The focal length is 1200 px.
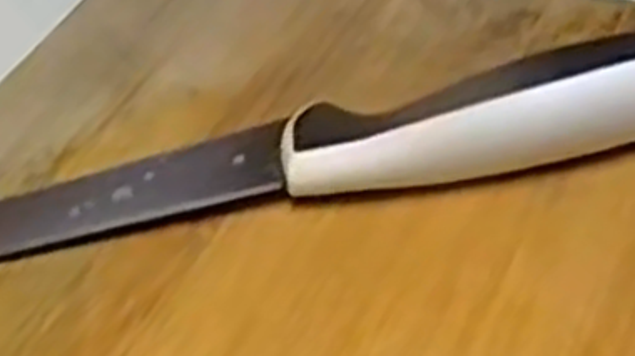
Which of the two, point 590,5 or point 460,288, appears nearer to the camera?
point 460,288

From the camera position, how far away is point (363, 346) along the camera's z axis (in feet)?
0.765

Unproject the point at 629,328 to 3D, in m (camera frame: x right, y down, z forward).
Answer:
(0.060, 0.029, 0.234)

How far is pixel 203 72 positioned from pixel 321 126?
0.153 ft

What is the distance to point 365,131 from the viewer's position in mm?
260

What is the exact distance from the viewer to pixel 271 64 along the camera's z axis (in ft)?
0.985

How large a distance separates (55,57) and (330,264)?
4.25 inches

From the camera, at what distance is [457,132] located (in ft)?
0.838

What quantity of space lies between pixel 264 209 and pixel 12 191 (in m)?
0.061

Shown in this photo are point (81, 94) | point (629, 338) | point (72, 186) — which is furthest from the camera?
point (81, 94)

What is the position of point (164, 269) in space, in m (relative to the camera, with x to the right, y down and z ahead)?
(-0.032, 0.019, 0.252)

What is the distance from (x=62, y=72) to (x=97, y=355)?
0.095m

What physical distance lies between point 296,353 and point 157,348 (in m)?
0.028

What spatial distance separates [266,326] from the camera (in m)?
0.236

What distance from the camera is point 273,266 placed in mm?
248

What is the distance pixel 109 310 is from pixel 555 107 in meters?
0.102

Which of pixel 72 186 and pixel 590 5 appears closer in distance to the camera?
pixel 72 186

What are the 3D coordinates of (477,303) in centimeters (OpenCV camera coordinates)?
(3.2, 2.5, 23.9)

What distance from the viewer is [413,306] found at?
23.9cm

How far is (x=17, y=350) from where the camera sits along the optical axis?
0.788 ft

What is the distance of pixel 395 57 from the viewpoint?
29.8 cm

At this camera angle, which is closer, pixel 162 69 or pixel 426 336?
pixel 426 336

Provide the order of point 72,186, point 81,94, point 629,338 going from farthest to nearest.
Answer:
point 81,94 → point 72,186 → point 629,338
